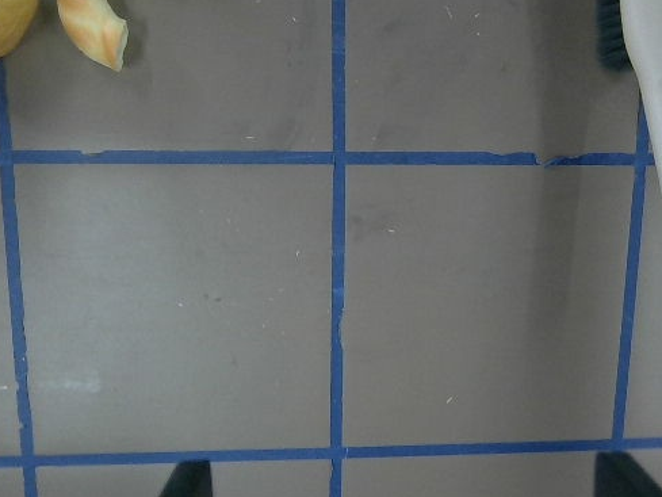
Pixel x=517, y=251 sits 49 cm from the camera.
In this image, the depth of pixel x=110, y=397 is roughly 50 cm.
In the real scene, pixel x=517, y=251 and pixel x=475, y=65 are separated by 15 cm, point to point.
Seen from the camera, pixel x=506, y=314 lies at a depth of 50 cm.
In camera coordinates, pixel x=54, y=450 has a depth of 51 cm.
